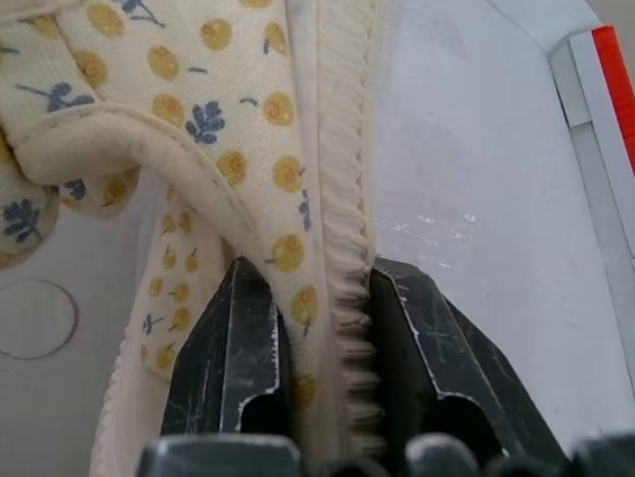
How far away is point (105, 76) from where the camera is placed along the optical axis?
0.073 metres

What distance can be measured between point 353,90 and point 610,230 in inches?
6.59

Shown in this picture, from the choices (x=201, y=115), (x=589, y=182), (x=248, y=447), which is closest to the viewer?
(x=248, y=447)

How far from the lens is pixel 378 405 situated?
0.255ft

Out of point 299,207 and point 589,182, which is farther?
point 589,182

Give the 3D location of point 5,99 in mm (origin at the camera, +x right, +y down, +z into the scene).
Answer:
(-42, -19, 67)

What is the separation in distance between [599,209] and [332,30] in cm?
17.3

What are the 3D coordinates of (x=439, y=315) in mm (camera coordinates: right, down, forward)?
(17, 11, 74)

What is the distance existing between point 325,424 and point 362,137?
2.01 inches

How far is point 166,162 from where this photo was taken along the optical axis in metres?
0.077

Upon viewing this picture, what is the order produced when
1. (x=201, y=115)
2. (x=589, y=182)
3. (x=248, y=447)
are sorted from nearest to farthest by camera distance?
(x=248, y=447) < (x=201, y=115) < (x=589, y=182)

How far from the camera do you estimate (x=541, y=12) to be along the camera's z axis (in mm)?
234

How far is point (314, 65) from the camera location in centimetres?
9.3

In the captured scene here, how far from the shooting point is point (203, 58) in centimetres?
8.1

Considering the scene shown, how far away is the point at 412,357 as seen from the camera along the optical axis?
68mm

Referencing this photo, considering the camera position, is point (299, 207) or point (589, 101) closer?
point (299, 207)

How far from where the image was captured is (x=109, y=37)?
7.4 centimetres

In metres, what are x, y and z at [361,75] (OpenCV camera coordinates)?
(0.008, -0.031, 0.100)

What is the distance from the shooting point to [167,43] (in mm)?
79

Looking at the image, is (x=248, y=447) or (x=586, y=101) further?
(x=586, y=101)

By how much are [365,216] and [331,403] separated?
0.032 metres

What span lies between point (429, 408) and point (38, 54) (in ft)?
0.228
